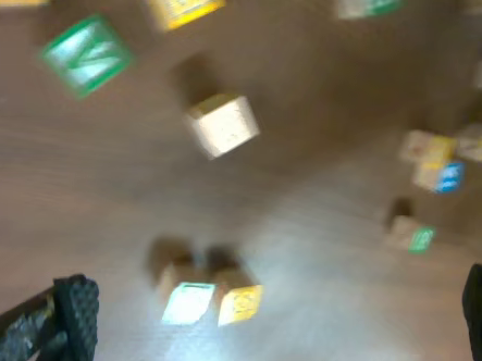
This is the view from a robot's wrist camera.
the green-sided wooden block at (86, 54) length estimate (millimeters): 42
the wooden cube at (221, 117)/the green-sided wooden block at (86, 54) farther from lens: wooden cube
